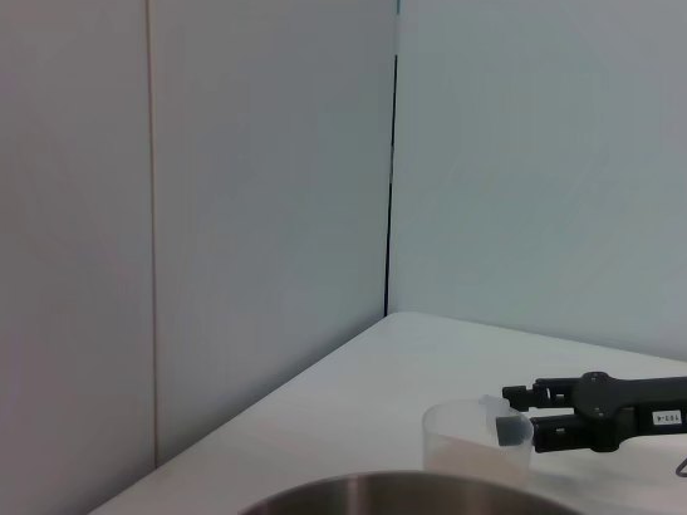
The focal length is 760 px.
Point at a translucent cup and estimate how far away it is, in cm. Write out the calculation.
Position in the image: (467, 451)
Endpoints: (423, 426), (531, 447)
Span in pixels = √((531 - 423)² + (447 - 426)²) = 110 px
Physical span ≈ 7.1 cm
Distance = focal length × physical span / span in pixels = 760 × 7.1 / 110 = 49.1 cm
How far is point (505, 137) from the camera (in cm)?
85.5
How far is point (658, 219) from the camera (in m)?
0.812
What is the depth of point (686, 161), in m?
0.792
